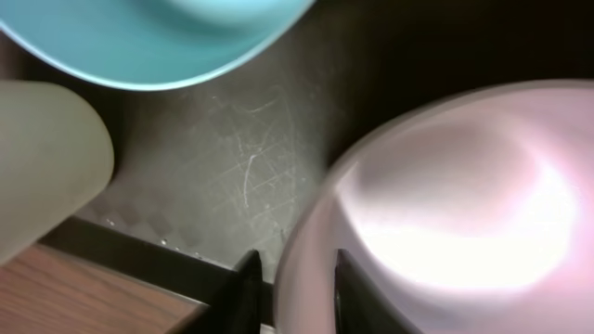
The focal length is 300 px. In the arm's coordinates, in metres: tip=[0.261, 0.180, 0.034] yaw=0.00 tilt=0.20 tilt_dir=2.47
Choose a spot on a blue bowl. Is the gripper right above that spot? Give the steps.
Blue bowl: at (131, 44)
Where the gripper would land: (307, 222)
Error right in the image: about -0.057 m
Error up in the image: about 0.070 m
Image right, in the arm's axes = (cos(yaw), sin(yaw)) = (cos(0.00), sin(0.00)) = (1.000, 0.000)
Image up, in the arm's axes = (-sin(yaw), cos(yaw)) = (0.000, 1.000)
Move = error right * image right + error up * image up = -0.057 * (1.000, 0.000) + 0.070 * (0.000, 1.000) = (-0.057, 0.070) m
Target = tip + move = (0.261, 0.180) + (-0.057, 0.070) = (0.204, 0.250) m
Length of the move = sqrt((-0.057)^2 + 0.070^2) = 0.090 m
Lined up (within 0.02 m)? 0.090 >= 0.02, so no
